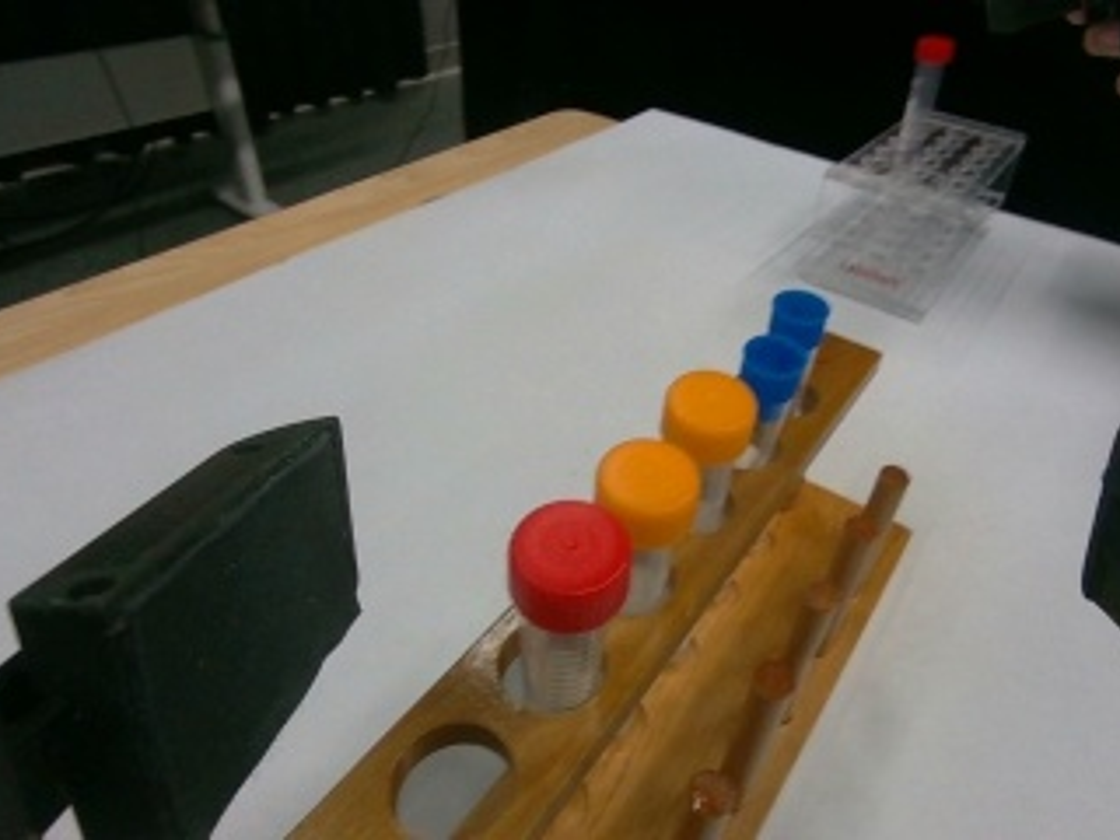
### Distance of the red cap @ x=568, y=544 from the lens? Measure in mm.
127 mm.

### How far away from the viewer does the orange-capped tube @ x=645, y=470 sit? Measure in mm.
149 mm.

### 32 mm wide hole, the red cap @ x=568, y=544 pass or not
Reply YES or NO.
YES.

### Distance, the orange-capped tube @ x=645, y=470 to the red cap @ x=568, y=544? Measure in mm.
28 mm.

